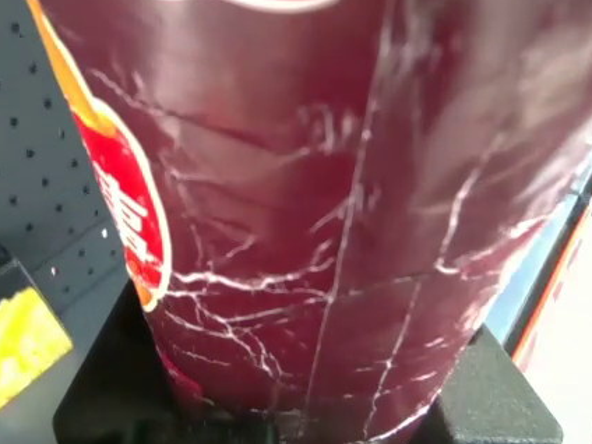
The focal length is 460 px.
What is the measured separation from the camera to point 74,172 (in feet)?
1.02

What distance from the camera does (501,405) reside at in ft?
0.26

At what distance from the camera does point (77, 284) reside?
13.89 inches

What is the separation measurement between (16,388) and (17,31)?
0.774ft

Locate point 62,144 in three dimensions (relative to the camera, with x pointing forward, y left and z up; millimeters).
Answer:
(293, 158, 52)

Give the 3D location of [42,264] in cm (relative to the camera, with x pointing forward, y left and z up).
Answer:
(31.8, 18.7, -3.1)

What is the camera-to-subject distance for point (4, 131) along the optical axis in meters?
0.26

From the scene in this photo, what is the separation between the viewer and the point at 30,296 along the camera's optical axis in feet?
0.91

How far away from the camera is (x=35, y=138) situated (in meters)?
0.28

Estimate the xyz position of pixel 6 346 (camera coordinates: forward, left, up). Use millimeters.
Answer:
(276, 188, -82)

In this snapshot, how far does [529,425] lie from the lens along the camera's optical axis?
0.251 feet

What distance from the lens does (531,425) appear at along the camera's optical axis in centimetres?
7.6

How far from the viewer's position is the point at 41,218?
30.2cm
